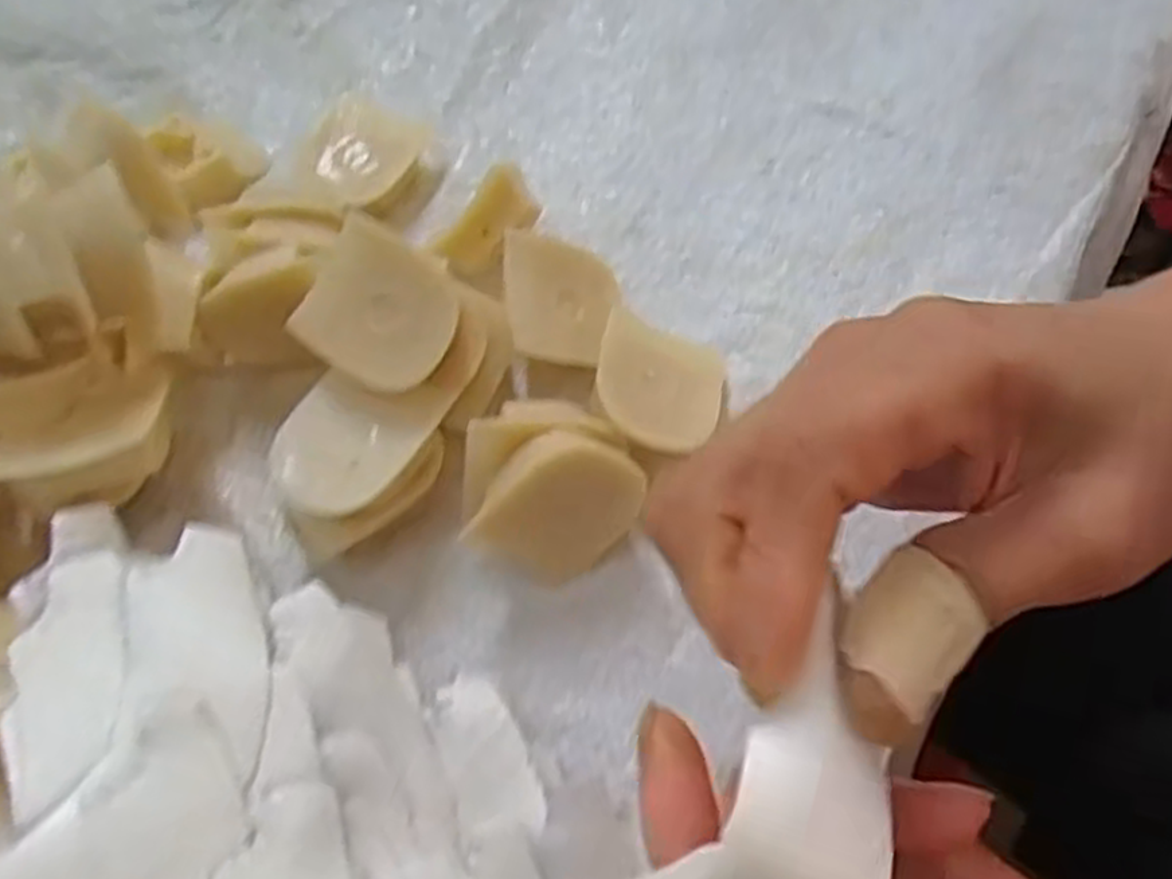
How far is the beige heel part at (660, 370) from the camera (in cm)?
30.1
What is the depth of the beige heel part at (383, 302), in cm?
28.1
